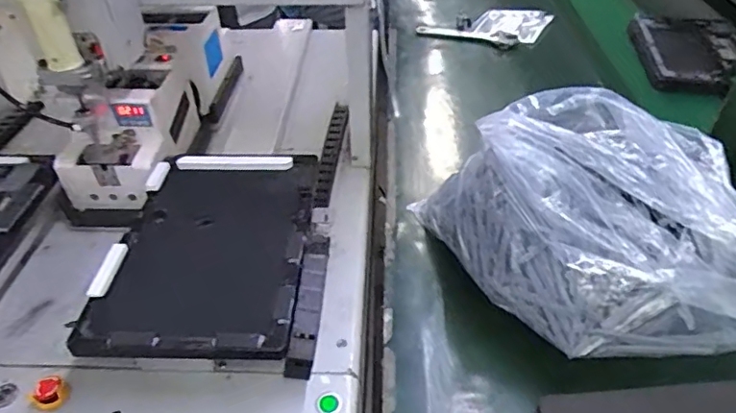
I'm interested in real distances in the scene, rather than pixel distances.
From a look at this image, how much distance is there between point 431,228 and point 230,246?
0.226 m

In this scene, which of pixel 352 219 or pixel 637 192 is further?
pixel 352 219

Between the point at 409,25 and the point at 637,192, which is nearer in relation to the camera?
the point at 637,192

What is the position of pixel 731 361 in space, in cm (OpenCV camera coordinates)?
(31.3, 13.4, 47.6)

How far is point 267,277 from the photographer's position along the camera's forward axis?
0.531m

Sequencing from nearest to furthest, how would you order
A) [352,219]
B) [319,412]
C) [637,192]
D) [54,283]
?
[637,192] → [319,412] → [54,283] → [352,219]

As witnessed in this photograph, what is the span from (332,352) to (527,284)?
0.696 ft

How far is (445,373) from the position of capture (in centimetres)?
50.4

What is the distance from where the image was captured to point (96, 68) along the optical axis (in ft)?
1.872

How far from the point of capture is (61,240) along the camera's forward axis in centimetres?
68.2

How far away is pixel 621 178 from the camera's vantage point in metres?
0.413

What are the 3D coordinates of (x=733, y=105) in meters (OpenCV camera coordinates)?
(0.359, -0.099, 0.542)

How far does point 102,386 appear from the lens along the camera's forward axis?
540 millimetres

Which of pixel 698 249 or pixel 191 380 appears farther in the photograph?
pixel 191 380

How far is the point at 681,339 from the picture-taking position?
464 millimetres

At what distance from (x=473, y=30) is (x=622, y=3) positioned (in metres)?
0.710

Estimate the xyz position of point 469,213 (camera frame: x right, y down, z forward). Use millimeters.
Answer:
(96, 7, 525)

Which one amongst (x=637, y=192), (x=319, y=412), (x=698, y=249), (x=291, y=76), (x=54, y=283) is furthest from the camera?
(x=291, y=76)

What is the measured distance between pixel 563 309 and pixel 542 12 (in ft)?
2.659

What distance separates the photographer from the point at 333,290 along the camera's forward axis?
609mm

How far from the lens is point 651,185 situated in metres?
0.421

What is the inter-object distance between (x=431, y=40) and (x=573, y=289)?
69.6 centimetres

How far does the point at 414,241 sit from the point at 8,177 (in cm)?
47.3
